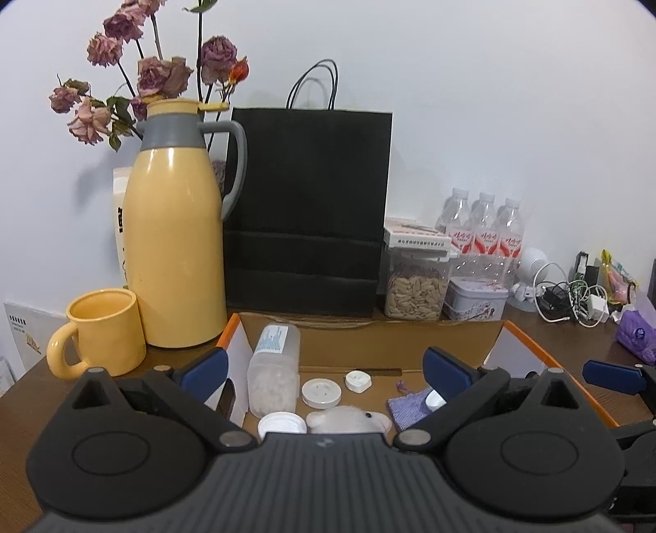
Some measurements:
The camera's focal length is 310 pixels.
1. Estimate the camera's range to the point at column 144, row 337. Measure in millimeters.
Roughly 349 mm from the viewpoint.
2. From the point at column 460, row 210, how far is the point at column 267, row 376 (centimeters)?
approx 47.3 cm
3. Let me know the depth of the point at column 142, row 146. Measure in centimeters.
I'd estimate 30.7 cm.
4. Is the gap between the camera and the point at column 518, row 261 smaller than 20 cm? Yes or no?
no
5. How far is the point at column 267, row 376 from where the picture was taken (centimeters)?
Its depth is about 24.8 cm.
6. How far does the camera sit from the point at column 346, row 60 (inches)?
Looks like 18.8 in.
